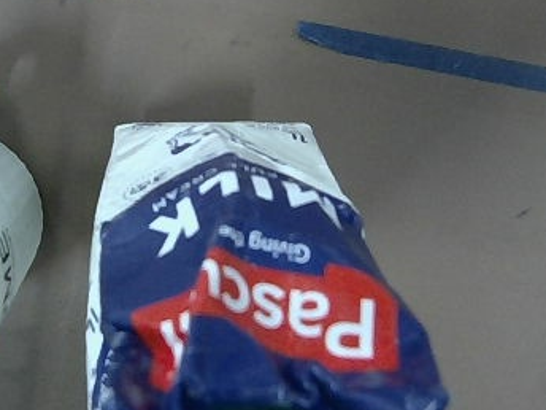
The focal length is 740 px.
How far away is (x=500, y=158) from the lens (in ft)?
1.061

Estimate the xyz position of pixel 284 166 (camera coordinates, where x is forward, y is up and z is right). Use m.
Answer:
(0.179, 0.009, 0.003)

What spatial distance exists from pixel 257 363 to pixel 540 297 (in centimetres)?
25.2

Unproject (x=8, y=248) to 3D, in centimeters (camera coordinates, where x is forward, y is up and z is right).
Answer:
(23.6, -1.5, -8.6)

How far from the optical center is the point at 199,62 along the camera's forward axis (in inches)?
11.67

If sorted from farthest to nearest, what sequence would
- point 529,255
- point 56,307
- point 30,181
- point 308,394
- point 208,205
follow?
point 529,255 → point 56,307 → point 30,181 → point 208,205 → point 308,394

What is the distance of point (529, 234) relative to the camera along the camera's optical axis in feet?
1.094

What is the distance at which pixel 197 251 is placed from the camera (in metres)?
0.140

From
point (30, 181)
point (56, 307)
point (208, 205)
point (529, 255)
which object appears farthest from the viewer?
point (529, 255)

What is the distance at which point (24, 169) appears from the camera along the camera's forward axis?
0.958 ft

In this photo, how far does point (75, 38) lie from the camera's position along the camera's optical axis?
0.288 metres

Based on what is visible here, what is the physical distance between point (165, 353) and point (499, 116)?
23.3 cm

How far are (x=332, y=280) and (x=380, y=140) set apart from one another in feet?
0.618

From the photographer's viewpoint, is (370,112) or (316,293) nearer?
(316,293)

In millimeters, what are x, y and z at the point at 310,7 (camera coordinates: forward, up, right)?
(297, 80, 15)

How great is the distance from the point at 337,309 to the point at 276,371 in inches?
0.65

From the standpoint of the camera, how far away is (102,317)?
0.137 m

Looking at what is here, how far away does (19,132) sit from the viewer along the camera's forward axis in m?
0.294

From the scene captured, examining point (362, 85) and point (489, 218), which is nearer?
point (362, 85)

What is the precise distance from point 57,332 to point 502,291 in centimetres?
19.5

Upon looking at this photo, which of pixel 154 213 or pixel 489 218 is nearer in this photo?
pixel 154 213

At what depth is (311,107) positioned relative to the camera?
1.011 ft
